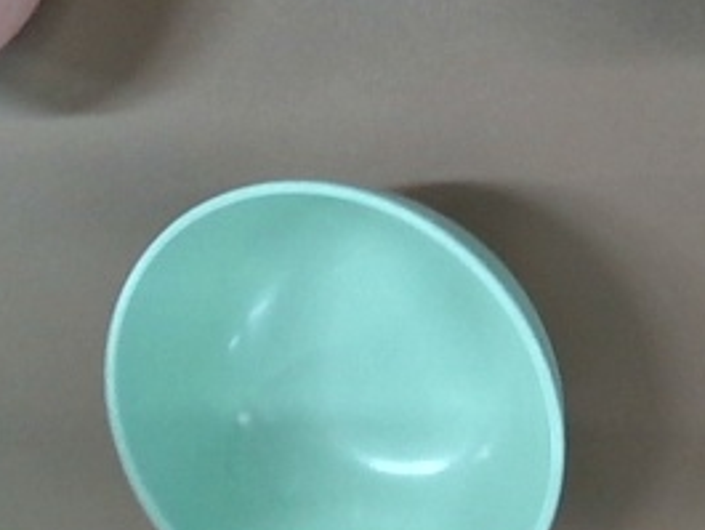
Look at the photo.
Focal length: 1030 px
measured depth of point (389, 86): 310 mm.
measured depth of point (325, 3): 311 mm.
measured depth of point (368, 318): 328 mm.
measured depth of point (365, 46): 310 mm.
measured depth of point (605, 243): 295 mm.
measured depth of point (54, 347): 388 mm.
